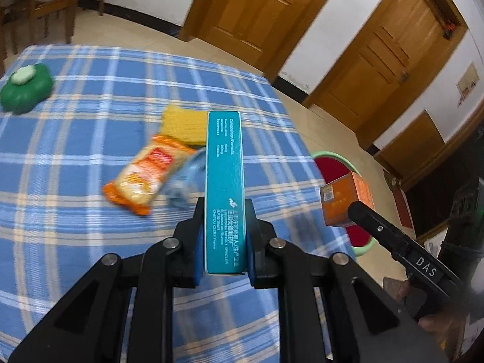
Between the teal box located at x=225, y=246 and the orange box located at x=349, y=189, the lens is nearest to the teal box.
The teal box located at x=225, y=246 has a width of 0.018 m.
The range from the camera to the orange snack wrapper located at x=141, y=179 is 0.179 m.
